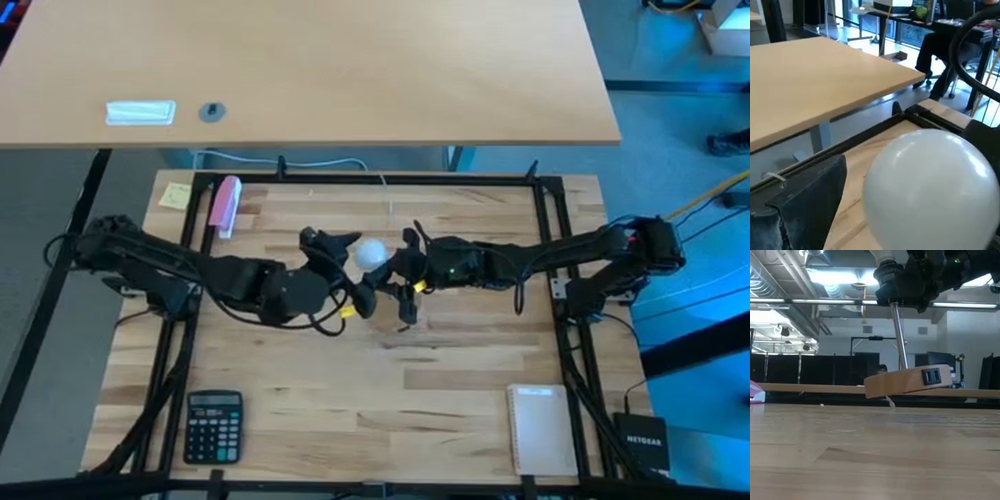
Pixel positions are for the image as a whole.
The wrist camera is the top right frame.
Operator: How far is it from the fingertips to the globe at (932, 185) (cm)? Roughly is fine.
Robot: 2 centimeters
